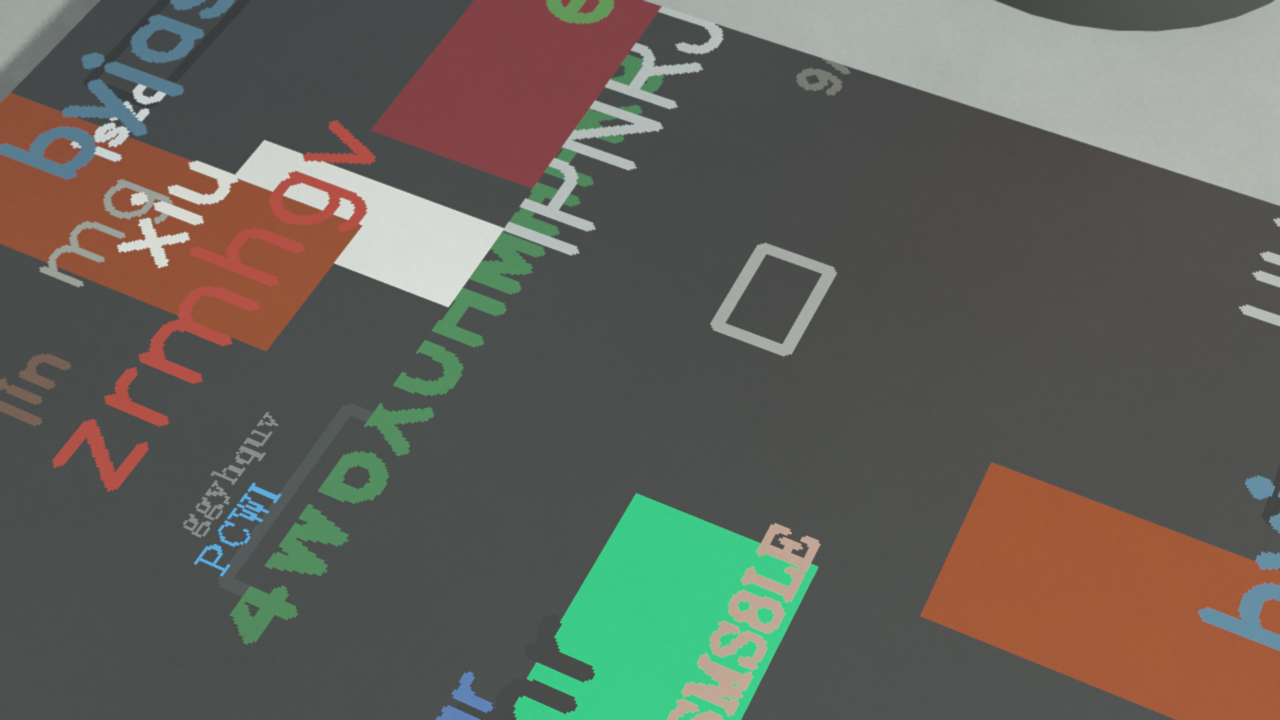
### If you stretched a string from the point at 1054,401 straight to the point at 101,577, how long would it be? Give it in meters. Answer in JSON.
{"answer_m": 0.120}

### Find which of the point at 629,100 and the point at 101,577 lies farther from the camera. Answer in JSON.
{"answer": "point at 629,100"}

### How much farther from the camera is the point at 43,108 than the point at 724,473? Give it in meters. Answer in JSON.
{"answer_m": 0.041}

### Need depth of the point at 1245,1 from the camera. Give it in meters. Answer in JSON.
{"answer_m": 0.301}

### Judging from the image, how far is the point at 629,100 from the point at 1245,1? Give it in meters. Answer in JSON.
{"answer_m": 0.100}

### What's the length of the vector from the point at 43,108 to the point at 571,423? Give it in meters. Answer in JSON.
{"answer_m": 0.097}

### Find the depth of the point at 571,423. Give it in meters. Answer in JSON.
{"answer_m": 0.244}

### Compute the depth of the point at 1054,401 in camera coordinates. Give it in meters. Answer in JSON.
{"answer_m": 0.245}

